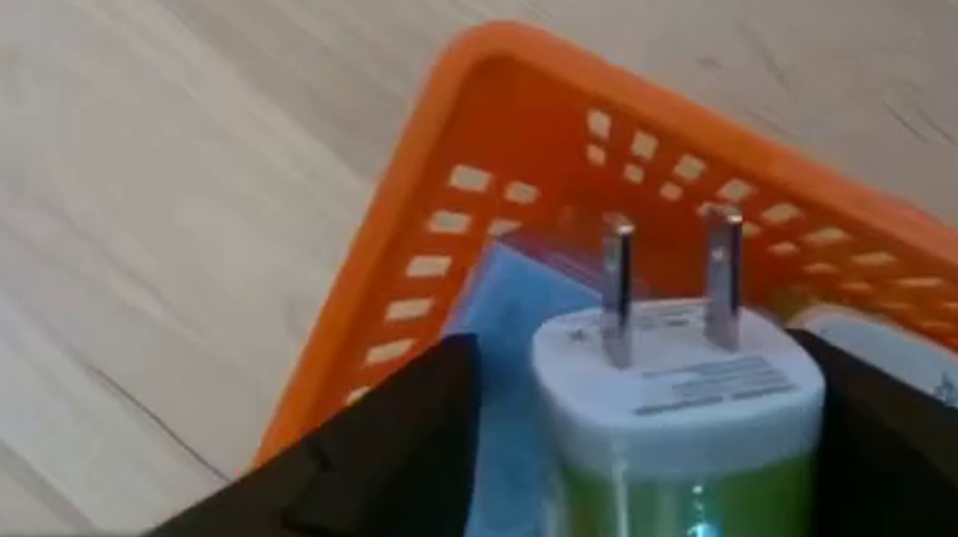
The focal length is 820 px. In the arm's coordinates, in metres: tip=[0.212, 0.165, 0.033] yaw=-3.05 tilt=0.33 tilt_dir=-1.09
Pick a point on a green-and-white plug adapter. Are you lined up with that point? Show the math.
Green-and-white plug adapter: pixel (675, 450)
Going straight down, the gripper lands at: (637, 368)
Gap right in the picture ≈ 0.005 m
Gap up in the picture ≈ 0.000 m
Picture right, in the arm's axes = (cos(yaw), sin(yaw)) = (cos(-3.05), sin(-3.05)) = (-0.996, -0.091)
Picture up, in the arm's axes = (-sin(yaw), cos(yaw)) = (0.091, -0.996)
Move = gap right * picture right + gap up * picture up = 0.005 * (-0.996, -0.091) + 0.000 * (0.091, -0.996) = (-0.005, 0.000) m
Target = tip + move = (0.212, 0.165) + (-0.005, 0.000) = (0.207, 0.165) m
Distance to move = sqrt((-0.005)^2 + 0.000^2) = 0.005 m
Lined up (within 0.02 m)? 0.005 < 0.02, so yes
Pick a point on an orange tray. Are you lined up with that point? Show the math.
Orange tray: pixel (510, 161)
Going straight down, the gripper lands at: (637, 368)
Gap right in the picture ≈ -0.019 m
Gap up in the picture ≈ 0.028 m
Picture right, in the arm's axes = (cos(yaw), sin(yaw)) = (cos(-3.05), sin(-3.05)) = (-0.996, -0.091)
Picture up, in the arm's axes = (-sin(yaw), cos(yaw)) = (0.091, -0.996)
Move = gap right * picture right + gap up * picture up = -0.019 * (-0.996, -0.091) + 0.028 * (0.091, -0.996) = (0.021, -0.026) m
Target = tip + move = (0.212, 0.165) + (0.021, -0.026) = (0.233, 0.139) m
Distance to move = sqrt(0.021^2 + (-0.026)^2) = 0.033 m
Lined up (within 0.02 m)? 0.033 >= 0.02, so no
